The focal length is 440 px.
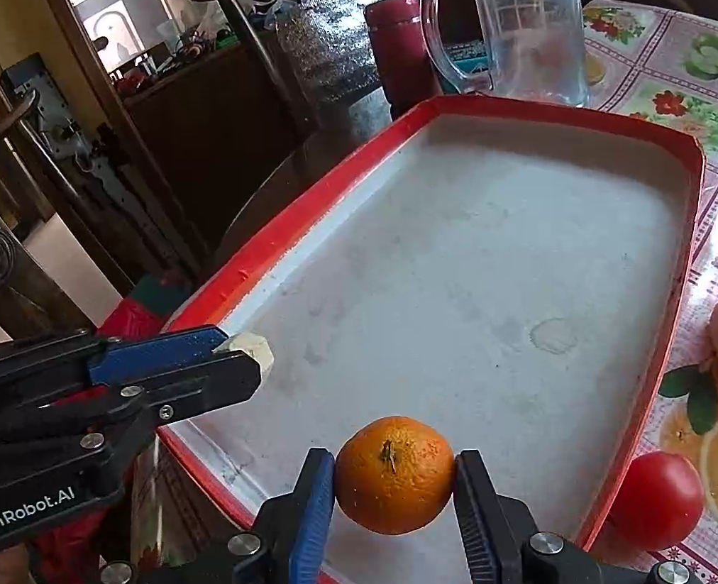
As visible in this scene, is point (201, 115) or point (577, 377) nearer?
point (577, 377)

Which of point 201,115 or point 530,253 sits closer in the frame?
point 530,253

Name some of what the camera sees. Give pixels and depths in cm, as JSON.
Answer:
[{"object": "orange", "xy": [394, 474], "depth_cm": 10.4}, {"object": "tomato", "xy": [657, 501], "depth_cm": 9.3}]

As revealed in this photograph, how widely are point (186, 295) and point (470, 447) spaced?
0.648 meters

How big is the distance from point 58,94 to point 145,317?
0.770 metres

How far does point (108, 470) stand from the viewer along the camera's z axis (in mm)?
91

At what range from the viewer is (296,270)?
258 millimetres

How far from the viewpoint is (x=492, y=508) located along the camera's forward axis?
0.084 meters

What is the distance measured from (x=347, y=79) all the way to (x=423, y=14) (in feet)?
1.432

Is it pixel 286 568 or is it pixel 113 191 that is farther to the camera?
pixel 113 191

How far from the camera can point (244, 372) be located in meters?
0.151

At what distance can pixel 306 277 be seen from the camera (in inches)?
9.80

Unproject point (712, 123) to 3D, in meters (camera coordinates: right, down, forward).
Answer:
(0.281, -0.151, 0.251)

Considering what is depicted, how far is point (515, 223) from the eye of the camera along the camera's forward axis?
0.230 metres

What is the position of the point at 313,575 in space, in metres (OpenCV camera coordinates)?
(-0.010, 0.057, 0.075)

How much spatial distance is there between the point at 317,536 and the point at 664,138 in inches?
11.58

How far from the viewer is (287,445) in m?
0.175

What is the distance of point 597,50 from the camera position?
334 millimetres
